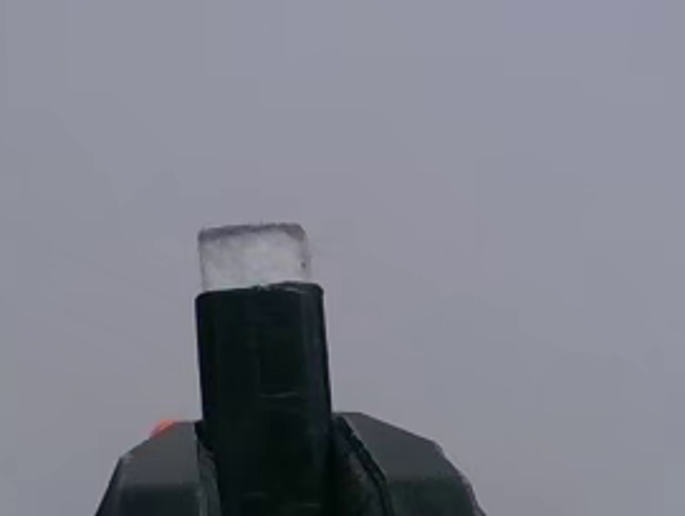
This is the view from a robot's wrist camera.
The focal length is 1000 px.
### the depth at the spot at (261, 502)?
The z-distance from the camera to the spot at (261, 502) is 95 mm.

### What's the distance from my viewpoint to the spot at (420, 491)?
From the lens, the spot at (420, 491) is about 79 mm away.

### Where along the depth axis is the spot at (377, 451), counting from the camera?
The distance from the camera to the spot at (377, 451) is 88 mm.

### distance from camera to the spot at (286, 312)?
In camera coordinates, the spot at (286, 312) has a depth of 98 mm.

